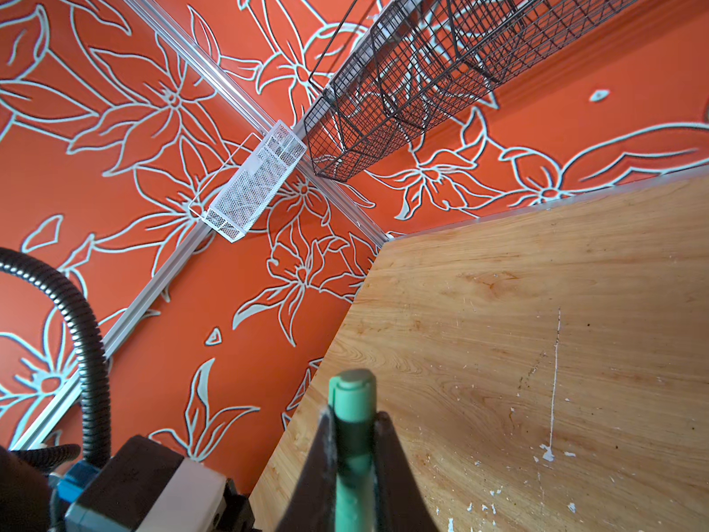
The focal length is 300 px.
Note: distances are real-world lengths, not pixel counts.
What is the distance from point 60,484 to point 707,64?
24.32 inches

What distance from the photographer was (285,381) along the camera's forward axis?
79.5 centimetres

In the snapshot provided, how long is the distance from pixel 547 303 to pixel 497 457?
20.5cm

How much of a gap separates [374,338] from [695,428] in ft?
1.62

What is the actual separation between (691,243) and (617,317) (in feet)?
0.36

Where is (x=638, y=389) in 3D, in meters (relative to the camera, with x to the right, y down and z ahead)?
(0.286, 0.116, 0.301)

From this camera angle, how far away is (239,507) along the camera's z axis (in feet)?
0.67

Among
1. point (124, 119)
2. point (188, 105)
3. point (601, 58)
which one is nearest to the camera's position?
point (601, 58)

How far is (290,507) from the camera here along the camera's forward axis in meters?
0.06

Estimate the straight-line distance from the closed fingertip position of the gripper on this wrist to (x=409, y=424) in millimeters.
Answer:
442

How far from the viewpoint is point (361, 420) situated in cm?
8.5

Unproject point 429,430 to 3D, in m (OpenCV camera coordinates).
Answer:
(0.112, 0.229, 0.451)

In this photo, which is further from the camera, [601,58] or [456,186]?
[456,186]

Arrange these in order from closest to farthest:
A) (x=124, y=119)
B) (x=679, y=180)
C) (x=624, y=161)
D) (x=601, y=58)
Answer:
(x=601, y=58) < (x=679, y=180) < (x=624, y=161) < (x=124, y=119)

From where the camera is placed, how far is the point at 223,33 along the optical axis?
63.5cm

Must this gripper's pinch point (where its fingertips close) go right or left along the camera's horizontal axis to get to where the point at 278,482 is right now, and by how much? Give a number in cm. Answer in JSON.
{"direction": "left", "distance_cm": 15.9}

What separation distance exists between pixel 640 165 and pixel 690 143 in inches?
2.08

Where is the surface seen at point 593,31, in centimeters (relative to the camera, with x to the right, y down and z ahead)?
(28.5, -26.1, 34.6)

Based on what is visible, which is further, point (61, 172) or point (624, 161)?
point (61, 172)

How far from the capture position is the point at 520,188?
0.56 meters

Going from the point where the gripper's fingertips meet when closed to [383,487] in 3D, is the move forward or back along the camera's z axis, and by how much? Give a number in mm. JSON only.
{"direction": "back", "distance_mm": 29}

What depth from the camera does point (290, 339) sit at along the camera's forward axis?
2.657ft

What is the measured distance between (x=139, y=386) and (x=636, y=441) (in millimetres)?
804

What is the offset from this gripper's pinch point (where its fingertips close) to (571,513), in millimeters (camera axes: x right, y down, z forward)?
(207, 172, 192)

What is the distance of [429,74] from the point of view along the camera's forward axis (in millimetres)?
470

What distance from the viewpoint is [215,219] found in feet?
2.11
